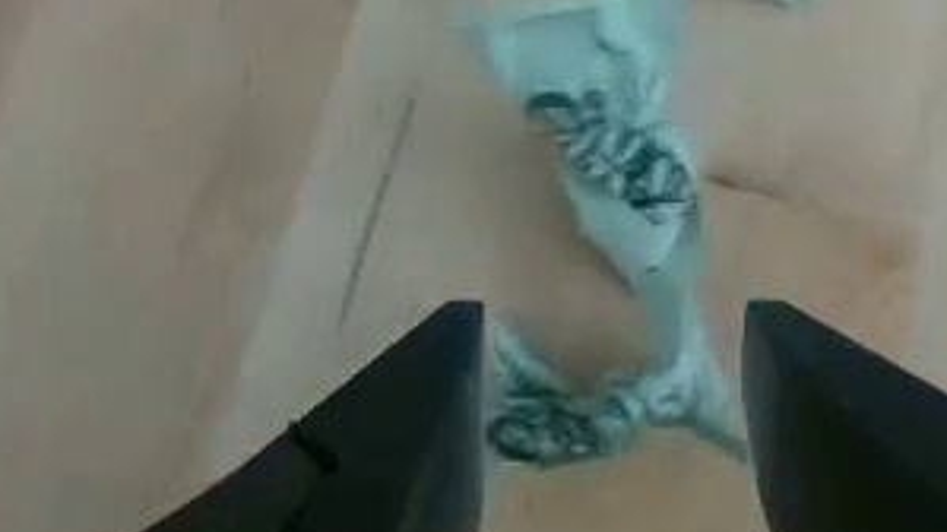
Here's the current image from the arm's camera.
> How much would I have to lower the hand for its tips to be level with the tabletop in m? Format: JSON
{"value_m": 0.034}
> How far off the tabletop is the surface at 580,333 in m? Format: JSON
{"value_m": 0.000}
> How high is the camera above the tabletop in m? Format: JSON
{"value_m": 0.142}
